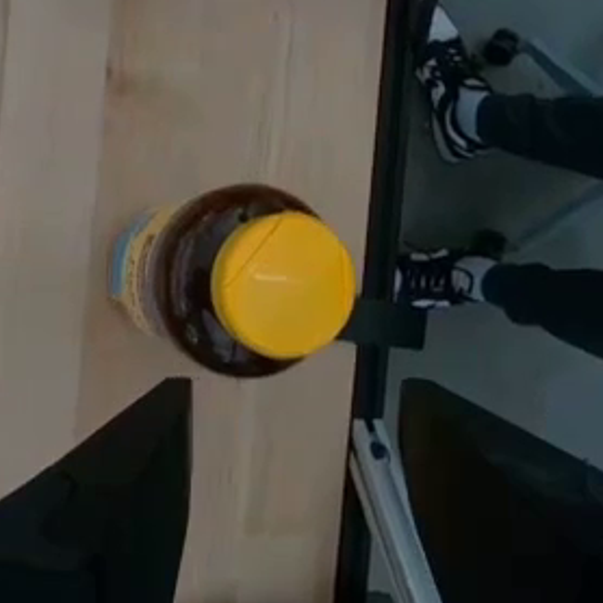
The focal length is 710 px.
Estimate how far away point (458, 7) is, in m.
1.37
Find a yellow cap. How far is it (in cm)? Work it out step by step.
Location: (285, 270)
Edges: (251, 221), (315, 349)
Span in pixels = √((315 - 251)² + (349 - 221)²) = 143 px
Physical span ≈ 4.7 cm
Depth = focal length · physical span / span in pixels = 710 · 4.7 / 143 = 23.3 cm
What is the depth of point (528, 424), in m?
1.50
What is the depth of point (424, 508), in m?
0.10
